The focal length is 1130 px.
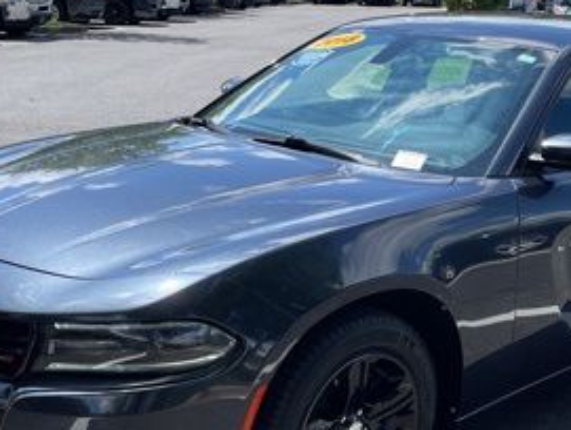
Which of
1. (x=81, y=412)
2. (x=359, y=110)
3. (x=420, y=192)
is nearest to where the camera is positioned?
(x=81, y=412)

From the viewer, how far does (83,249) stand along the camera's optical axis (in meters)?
3.24

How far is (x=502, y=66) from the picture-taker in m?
4.32

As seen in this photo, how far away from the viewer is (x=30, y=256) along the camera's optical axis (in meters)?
3.24

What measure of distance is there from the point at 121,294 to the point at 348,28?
2468 millimetres

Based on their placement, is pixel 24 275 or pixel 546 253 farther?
pixel 546 253

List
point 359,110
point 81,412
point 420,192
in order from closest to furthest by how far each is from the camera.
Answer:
point 81,412 → point 420,192 → point 359,110

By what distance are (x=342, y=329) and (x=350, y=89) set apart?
1506 mm

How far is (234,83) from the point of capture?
17.0 feet

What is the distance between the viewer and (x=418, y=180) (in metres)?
3.80

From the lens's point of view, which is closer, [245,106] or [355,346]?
[355,346]

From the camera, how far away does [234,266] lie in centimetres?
310

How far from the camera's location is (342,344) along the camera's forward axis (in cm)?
325

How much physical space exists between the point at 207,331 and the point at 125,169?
1.07m

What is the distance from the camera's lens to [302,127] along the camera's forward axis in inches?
172

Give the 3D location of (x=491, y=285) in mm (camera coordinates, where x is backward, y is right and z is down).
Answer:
(-3686, 679, 233)

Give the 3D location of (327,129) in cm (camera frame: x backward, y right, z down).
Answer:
(-430, 16, -32)

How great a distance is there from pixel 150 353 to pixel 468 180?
1.35 metres

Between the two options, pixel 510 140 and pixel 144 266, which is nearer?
pixel 144 266

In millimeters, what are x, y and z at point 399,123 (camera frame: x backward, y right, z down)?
(-4204, 424, -341)

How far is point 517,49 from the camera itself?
440cm

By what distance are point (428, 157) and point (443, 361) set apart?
74 centimetres

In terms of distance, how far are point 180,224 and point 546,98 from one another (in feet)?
5.11
